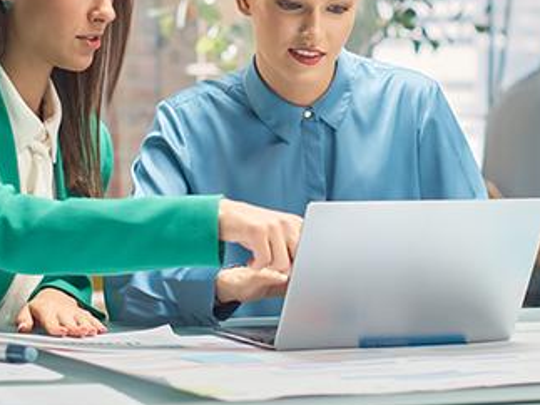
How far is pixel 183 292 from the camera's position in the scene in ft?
7.13

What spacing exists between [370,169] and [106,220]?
604mm

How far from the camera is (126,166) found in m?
4.21

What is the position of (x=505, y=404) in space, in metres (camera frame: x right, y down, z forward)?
(0.21, 0.18, 1.56)

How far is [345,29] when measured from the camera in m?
2.43

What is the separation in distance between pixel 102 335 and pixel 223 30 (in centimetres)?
237

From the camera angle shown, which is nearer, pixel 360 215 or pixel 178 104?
pixel 360 215

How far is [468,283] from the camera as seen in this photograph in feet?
6.09

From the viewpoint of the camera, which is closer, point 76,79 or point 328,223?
point 328,223

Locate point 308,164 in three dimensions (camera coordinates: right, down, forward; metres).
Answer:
(0.05, -0.05, 2.37)

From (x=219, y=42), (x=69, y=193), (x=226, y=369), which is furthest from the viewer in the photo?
(x=219, y=42)

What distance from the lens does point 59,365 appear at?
1.77m

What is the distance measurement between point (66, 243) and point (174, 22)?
2.47 m

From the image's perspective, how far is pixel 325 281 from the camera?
1794 millimetres

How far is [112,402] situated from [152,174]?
0.81 m

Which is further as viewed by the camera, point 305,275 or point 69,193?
point 69,193

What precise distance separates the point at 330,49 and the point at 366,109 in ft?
0.35

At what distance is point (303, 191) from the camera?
2.37 metres

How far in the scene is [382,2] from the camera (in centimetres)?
437

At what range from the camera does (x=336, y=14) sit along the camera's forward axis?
7.92ft

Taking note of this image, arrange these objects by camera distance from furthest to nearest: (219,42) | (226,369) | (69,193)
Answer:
(219,42)
(69,193)
(226,369)

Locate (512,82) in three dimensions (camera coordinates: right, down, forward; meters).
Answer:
(0.64, -0.31, 4.54)

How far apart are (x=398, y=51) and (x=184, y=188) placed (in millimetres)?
2182
